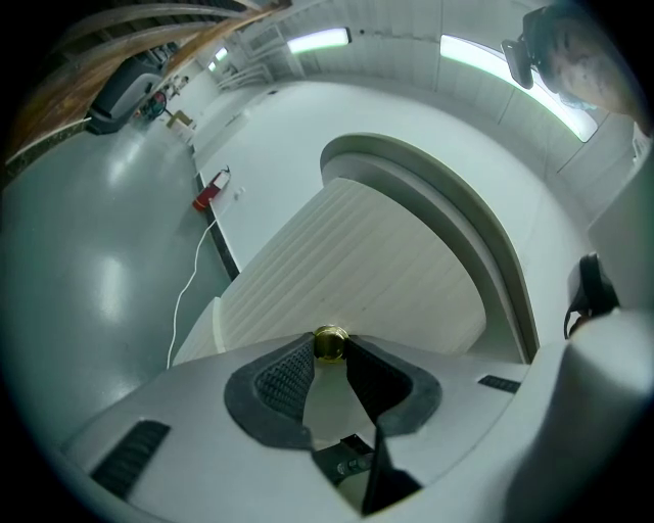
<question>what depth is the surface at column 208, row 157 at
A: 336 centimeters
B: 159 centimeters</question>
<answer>B</answer>
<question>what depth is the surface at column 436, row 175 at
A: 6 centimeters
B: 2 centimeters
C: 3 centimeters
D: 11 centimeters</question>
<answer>D</answer>
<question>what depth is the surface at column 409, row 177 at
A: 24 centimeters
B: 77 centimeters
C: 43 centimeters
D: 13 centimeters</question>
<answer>D</answer>
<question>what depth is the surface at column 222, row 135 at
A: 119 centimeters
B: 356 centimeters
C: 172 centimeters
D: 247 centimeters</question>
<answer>C</answer>
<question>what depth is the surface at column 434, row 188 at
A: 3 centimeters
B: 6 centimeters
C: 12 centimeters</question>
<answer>C</answer>
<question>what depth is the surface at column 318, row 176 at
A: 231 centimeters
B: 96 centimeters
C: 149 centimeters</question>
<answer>B</answer>
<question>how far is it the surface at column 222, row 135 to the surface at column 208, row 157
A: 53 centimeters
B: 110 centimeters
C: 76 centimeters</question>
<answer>A</answer>
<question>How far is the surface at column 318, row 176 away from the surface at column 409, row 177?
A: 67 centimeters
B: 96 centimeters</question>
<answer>B</answer>
